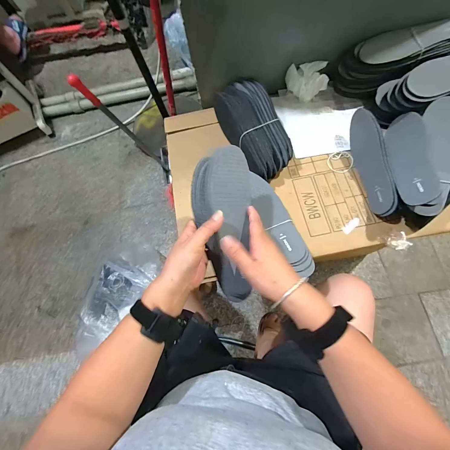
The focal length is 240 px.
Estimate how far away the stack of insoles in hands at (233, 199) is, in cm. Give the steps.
Edges: (228, 145), (230, 301)
Real size ≈ 23.8 cm
Apparent size = √((230 − 228)² + (301 − 145)²) = 156 px
Depth = focal length × real size ÷ apparent size = 240 × 23.8 ÷ 156 = 36.6 cm
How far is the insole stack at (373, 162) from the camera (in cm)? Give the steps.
Edges: (359, 108), (385, 217)
Real size ≈ 22.8 cm
Apparent size = √((385 − 359)² + (217 − 108)²) = 112 px
Depth = focal length × real size ÷ apparent size = 240 × 22.8 ÷ 112 = 48.9 cm
